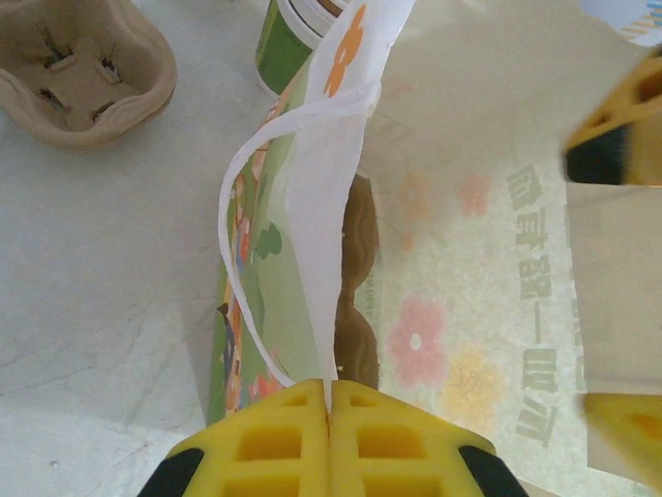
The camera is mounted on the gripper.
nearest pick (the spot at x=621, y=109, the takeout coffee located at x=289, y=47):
spot at x=621, y=109
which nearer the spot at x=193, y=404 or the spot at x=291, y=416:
spot at x=291, y=416
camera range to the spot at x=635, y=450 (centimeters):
7.9
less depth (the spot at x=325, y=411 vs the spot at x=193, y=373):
spot at x=325, y=411
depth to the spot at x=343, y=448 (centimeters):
6.2
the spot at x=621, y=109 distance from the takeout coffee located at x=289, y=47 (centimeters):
22.9
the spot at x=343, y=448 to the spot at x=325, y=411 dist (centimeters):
1.3
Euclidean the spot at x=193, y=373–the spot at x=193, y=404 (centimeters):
2.3
